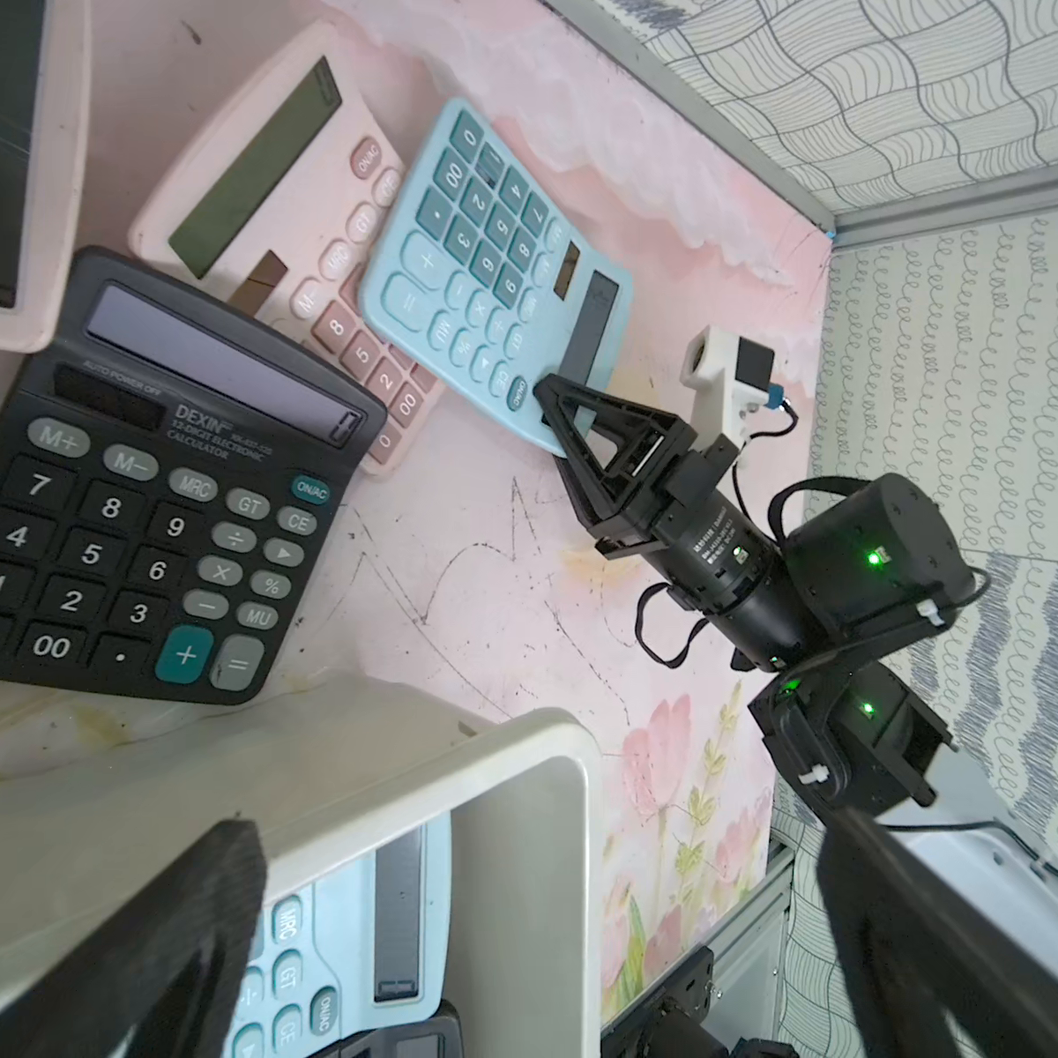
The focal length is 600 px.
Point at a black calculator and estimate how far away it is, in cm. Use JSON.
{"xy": [174, 450], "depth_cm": 22.6}
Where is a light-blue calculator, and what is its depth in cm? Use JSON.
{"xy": [350, 942], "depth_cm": 24.5}
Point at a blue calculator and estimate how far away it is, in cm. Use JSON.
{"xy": [491, 292], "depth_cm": 31.1}
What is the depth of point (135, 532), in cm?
22.4
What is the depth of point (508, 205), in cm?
31.0
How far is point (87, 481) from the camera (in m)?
0.211
